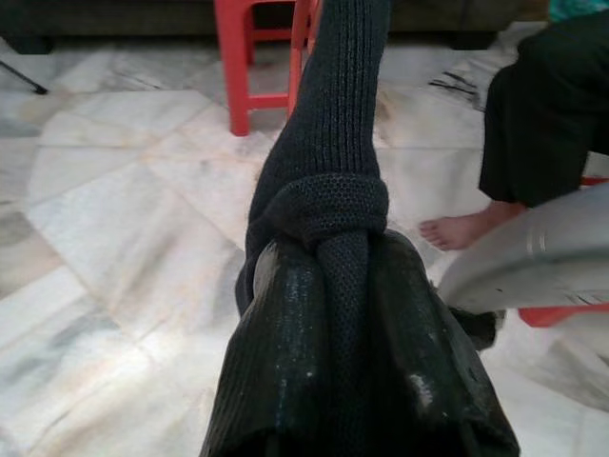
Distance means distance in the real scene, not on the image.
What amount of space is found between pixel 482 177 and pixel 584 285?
523 millimetres

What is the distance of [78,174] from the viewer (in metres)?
1.094

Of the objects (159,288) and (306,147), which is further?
(159,288)

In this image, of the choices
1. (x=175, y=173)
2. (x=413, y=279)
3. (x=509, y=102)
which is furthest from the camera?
(x=175, y=173)

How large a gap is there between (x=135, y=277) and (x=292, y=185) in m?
0.950

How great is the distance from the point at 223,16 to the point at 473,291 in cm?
84.9

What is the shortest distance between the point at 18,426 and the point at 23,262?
15.28 inches

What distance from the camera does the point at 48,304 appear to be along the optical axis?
90.3 cm

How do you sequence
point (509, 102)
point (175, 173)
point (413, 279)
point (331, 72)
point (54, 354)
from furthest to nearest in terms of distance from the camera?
point (175, 173)
point (54, 354)
point (509, 102)
point (331, 72)
point (413, 279)

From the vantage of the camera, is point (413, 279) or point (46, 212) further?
point (46, 212)

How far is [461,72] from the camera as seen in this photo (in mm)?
1300

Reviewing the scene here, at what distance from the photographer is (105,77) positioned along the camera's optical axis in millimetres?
1306

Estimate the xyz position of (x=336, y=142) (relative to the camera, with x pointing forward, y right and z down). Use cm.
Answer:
(8.2, 0.6, -1.8)

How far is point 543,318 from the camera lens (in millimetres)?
842

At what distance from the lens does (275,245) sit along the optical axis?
0.084 metres

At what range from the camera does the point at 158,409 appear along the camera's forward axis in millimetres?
775

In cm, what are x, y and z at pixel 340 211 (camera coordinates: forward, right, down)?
(7.5, 0.6, -0.3)

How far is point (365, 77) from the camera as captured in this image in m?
0.088

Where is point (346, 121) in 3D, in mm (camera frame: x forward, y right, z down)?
(84, 8, -23)

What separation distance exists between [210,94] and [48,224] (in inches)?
23.96

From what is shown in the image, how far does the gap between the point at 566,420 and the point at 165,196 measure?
3.504 feet

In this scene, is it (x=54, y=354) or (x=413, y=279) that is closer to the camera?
(x=413, y=279)

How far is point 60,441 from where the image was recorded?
75.5cm
